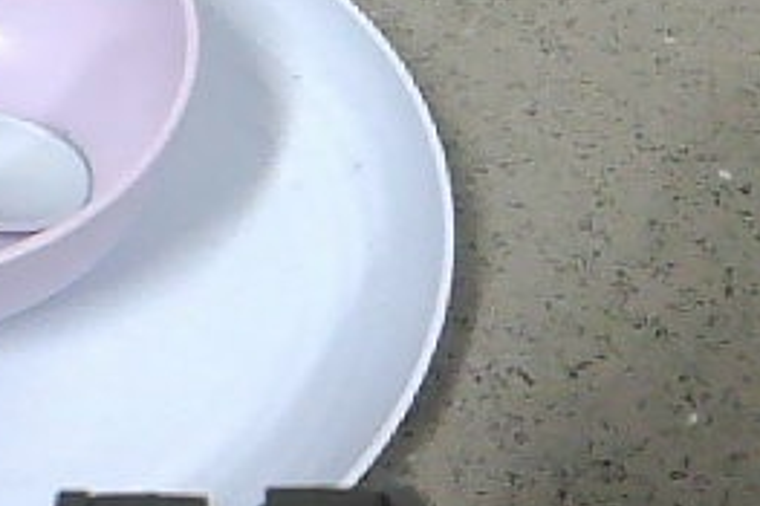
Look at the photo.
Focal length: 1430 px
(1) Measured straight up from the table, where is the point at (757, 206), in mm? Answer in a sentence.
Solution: The point at (757, 206) is 0 mm above the table.
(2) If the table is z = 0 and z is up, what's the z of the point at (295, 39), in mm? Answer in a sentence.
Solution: Measured up from the table, the point at (295, 39) is at 20 mm.
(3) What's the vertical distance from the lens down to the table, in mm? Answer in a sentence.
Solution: The camera is 297 mm above the table.
